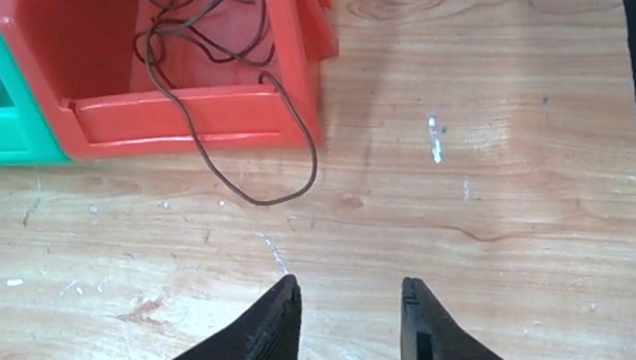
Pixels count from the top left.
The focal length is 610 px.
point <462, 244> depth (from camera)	10.1 inches
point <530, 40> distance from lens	10.7 inches
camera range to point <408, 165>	10.7 inches
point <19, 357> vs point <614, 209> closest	point <614, 209>
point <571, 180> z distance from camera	9.8 inches
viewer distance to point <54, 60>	10.7 inches
